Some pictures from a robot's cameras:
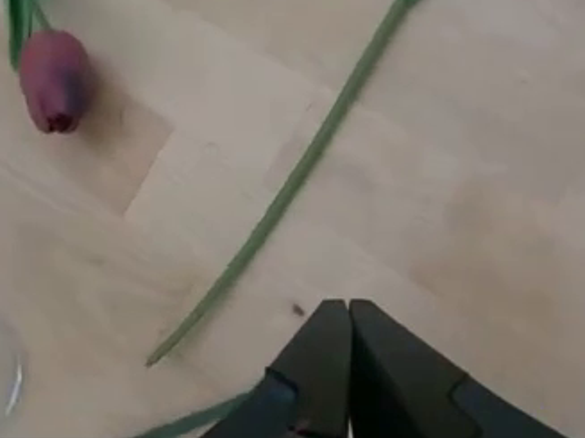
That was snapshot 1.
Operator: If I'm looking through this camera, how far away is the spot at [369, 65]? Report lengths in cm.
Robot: 22.6 cm
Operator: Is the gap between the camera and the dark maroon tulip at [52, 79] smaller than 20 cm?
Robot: no
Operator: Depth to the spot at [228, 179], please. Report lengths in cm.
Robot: 24.2 cm
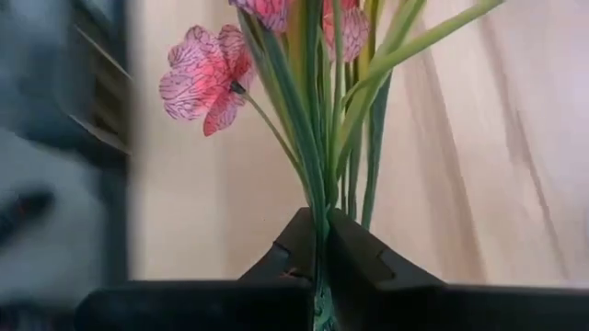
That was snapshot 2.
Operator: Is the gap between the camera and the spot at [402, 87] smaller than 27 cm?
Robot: yes
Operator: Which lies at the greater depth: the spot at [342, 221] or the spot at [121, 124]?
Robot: the spot at [121, 124]
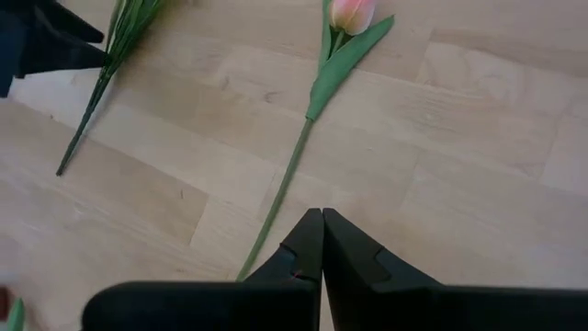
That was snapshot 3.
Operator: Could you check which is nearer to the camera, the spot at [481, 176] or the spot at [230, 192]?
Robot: the spot at [481, 176]
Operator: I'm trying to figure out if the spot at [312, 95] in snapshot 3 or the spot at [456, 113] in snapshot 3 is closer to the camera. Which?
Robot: the spot at [456, 113] in snapshot 3
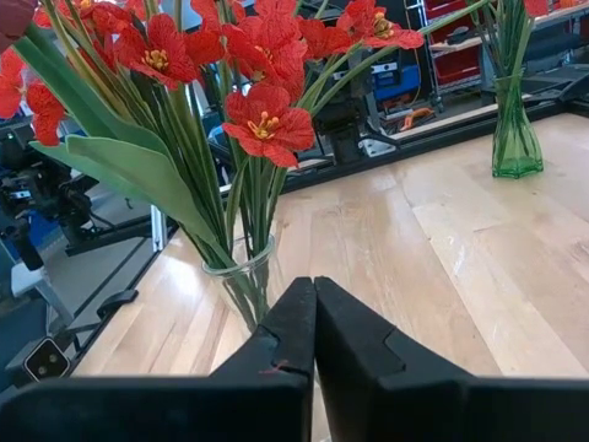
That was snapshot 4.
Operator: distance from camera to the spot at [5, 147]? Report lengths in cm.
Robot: 70.4 cm
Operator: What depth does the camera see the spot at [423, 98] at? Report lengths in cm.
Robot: 367.1 cm
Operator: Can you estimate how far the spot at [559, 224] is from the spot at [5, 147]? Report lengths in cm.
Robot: 86.6 cm
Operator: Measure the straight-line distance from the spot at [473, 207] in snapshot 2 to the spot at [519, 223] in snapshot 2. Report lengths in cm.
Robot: 2.7 cm
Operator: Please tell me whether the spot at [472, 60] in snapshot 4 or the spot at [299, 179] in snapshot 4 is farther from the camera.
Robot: the spot at [472, 60] in snapshot 4
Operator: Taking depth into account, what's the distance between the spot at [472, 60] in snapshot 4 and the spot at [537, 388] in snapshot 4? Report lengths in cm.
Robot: 406.0 cm
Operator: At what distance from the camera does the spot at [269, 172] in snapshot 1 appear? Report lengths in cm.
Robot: 23.6 cm
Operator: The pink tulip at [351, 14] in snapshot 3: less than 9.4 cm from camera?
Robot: no
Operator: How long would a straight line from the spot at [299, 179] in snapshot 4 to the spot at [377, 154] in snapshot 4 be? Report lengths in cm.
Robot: 15.3 cm
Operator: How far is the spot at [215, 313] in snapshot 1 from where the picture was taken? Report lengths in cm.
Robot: 23.7 cm
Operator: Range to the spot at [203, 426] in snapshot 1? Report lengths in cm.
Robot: 23.3 cm
